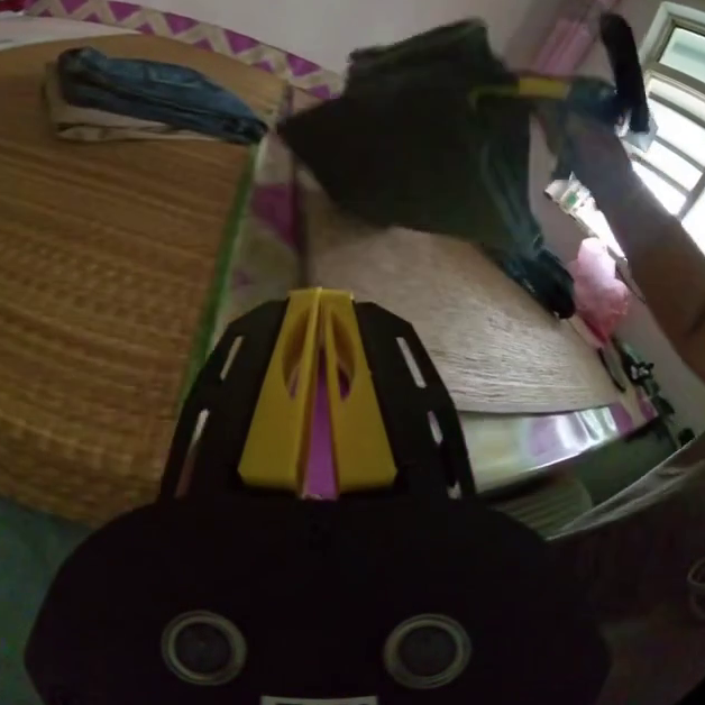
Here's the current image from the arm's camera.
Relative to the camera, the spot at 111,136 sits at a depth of 27.4 cm.
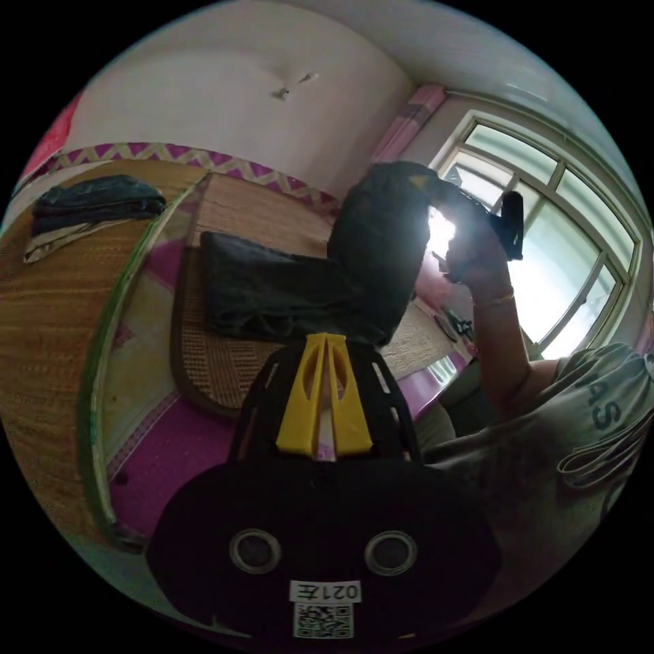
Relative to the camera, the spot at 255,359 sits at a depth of 22.4 cm.
